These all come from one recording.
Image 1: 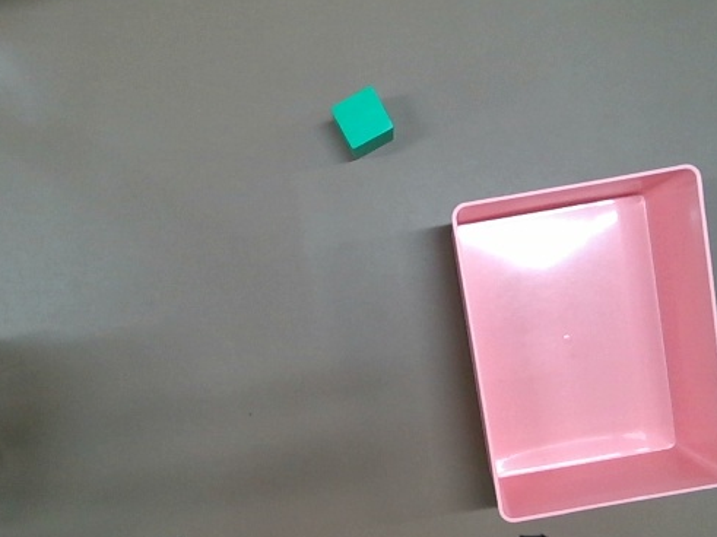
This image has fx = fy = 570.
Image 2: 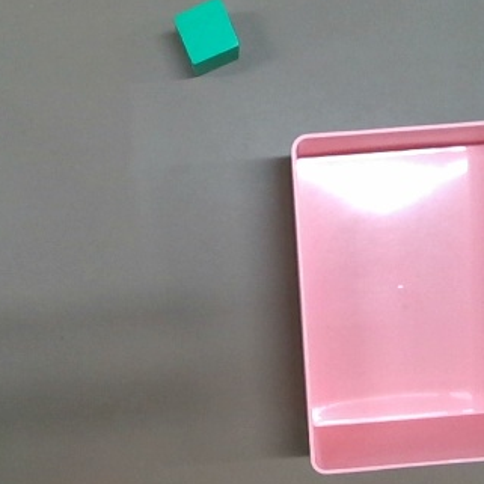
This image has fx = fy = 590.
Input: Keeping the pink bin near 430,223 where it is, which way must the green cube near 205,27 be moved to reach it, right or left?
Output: Right
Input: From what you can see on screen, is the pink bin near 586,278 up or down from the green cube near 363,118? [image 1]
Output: Down
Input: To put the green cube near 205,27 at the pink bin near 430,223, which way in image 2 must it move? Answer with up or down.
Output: Down
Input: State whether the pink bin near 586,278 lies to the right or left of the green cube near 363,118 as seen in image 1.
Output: Right
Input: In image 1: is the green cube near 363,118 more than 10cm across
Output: No
